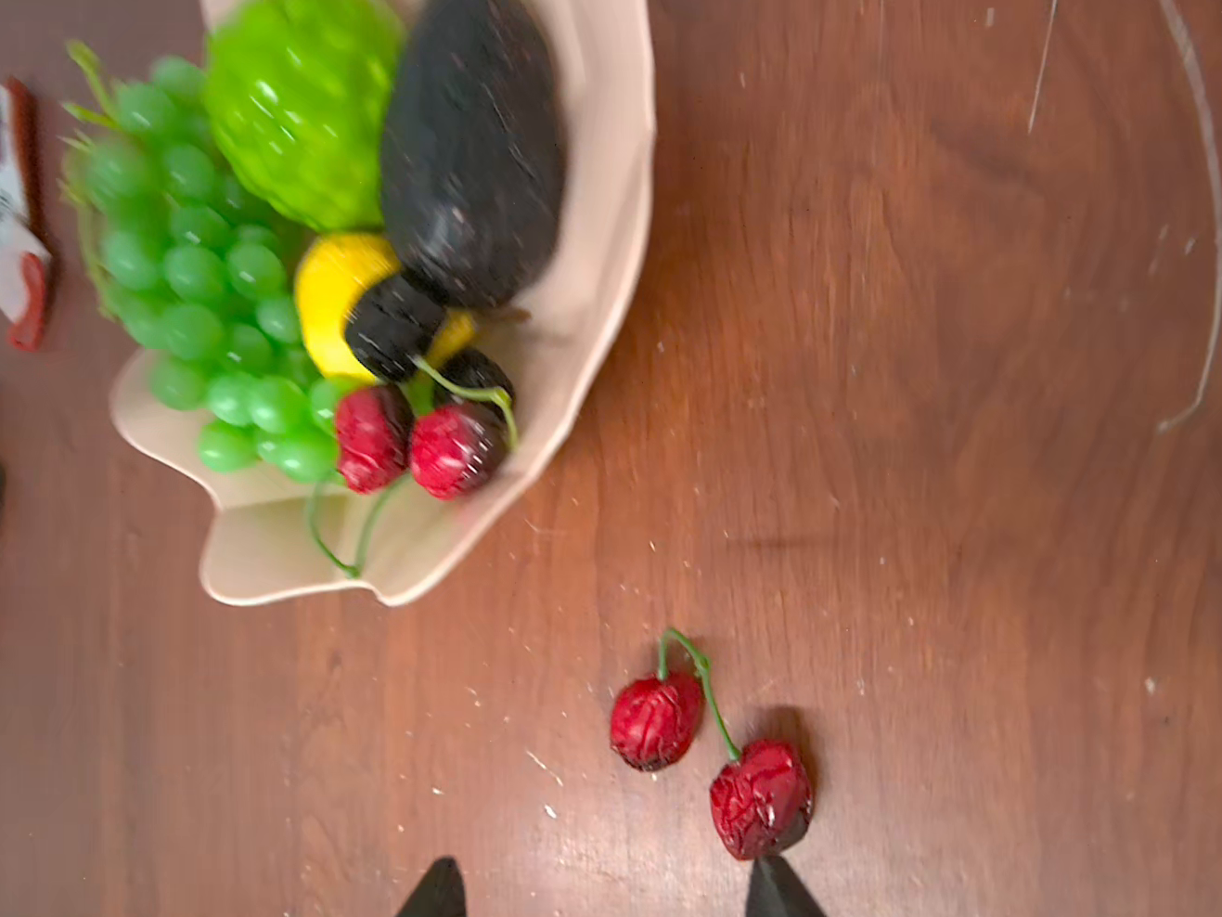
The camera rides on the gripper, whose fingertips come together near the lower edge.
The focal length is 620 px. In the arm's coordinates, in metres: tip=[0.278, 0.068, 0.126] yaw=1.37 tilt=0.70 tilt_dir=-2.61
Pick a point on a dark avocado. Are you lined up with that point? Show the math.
Dark avocado: pixel (471, 129)
Spot straight below the gripper: (782, 718)
Gap right in the image ≈ -0.072 m
Gap up in the image ≈ 0.163 m
Image right, in the arm's axes = (cos(yaw), sin(yaw)) = (cos(1.37), sin(1.37)) = (0.199, 0.980)
Image up, in the arm's axes = (-sin(yaw), cos(yaw)) = (-0.980, 0.199)
Move = gap right × image right + gap up × image up = -0.072 × (0.199, 0.980) + 0.163 × (-0.980, 0.199) = (-0.174, -0.038) m
Target = tip + move = (0.278, 0.068) + (-0.174, -0.038) = (0.104, 0.030) m
Length of the move = √((-0.174)² + (-0.038)²) = 0.178 m
Lined up (within 0.02 m)? 0.178 ≥ 0.02, so no
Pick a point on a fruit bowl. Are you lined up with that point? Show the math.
Fruit bowl: pixel (262, 559)
Spot straight below the gripper: (782, 718)
Gap right in the image ≈ -0.176 m
Gap up in the image ≈ 0.047 m
Image right, in the arm's axes = (cos(yaw), sin(yaw)) = (cos(1.37), sin(1.37)) = (0.199, 0.980)
Image up, in the arm's axes = (-sin(yaw), cos(yaw)) = (-0.980, 0.199)
Move = gap right × image right + gap up × image up = -0.176 × (0.199, 0.980) + 0.047 × (-0.980, 0.199) = (-0.081, -0.163) m
Target = tip + move = (0.278, 0.068) + (-0.081, -0.163) = (0.197, -0.095) m
Length of the move = √((-0.081)² + (-0.163)²) = 0.182 m
Lined up (within 0.02 m)? 0.182 ≥ 0.02, so no
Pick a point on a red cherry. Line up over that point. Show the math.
Red cherry: pixel (657, 714)
Spot straight below the gripper: (782, 718)
Gap right in the image ≈ -0.032 m
Gap up in the image ≈ 0.003 m
Image right, in the arm's axes = (cos(yaw), sin(yaw)) = (cos(1.37), sin(1.37)) = (0.199, 0.980)
Image up, in the arm's axes = (-sin(yaw), cos(yaw)) = (-0.980, 0.199)
Move = gap right × image right + gap up × image up = -0.032 × (0.199, 0.980) + 0.003 × (-0.980, 0.199) = (-0.009, -0.031) m
Target = tip + move = (0.278, 0.068) + (-0.009, -0.031) = (0.269, 0.037) m
Length of the move = √((-0.009)² + (-0.031)²) = 0.032 m
Lined up before the move (within 0.02 m)? 0.032 ≥ 0.02, so no
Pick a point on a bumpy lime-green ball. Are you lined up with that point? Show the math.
Bumpy lime-green ball: pixel (304, 56)
Spot straight below the gripper: (782, 718)
Gap right in the image ≈ -0.126 m
Gap up in the image ≈ 0.194 m
Image right, in the arm's axes = (cos(yaw), sin(yaw)) = (cos(1.37), sin(1.37)) = (0.199, 0.980)
Image up, in the arm's axes = (-sin(yaw), cos(yaw)) = (-0.980, 0.199)
Move = gap right × image right + gap up × image up = -0.126 × (0.199, 0.980) + 0.194 × (-0.980, 0.199) = (-0.215, -0.085) m
Target = tip + move = (0.278, 0.068) + (-0.215, -0.085) = (0.063, -0.017) m
Length of the move = √((-0.215)² + (-0.085)²) = 0.231 m
Lined up (within 0.02 m)? 0.231 ≥ 0.02, so no
